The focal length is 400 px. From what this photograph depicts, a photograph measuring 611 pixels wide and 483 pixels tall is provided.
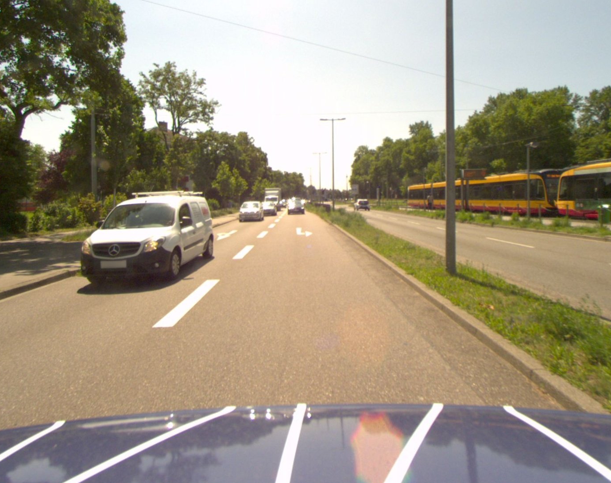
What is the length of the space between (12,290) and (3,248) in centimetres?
855

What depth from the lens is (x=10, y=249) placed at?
47.0 ft

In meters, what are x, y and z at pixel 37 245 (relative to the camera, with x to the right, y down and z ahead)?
(-10.23, 0.13, 15.33)

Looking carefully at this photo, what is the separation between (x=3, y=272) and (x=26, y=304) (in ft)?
12.7

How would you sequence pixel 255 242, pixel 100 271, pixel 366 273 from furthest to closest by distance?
pixel 255 242 → pixel 366 273 → pixel 100 271

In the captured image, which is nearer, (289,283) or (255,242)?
(289,283)

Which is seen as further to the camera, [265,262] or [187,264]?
[265,262]

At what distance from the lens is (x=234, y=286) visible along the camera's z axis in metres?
8.02

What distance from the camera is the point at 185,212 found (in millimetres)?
9622

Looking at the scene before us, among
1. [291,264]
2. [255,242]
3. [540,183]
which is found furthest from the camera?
[540,183]

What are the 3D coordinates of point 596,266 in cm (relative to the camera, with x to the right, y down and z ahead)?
(673, 55, 949)

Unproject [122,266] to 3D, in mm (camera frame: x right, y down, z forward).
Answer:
(-3343, 444, 7381)

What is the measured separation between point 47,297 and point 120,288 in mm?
1287

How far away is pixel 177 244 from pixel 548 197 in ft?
91.5

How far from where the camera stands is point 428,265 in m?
9.17

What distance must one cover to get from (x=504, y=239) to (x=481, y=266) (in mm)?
6963

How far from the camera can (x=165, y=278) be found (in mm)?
7702

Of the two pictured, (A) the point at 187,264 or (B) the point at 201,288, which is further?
(A) the point at 187,264

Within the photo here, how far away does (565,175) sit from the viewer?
25.6m

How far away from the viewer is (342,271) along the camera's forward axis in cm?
906

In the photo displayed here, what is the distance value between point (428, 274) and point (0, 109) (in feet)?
63.8

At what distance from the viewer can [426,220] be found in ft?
94.2

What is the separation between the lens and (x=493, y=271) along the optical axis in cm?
892
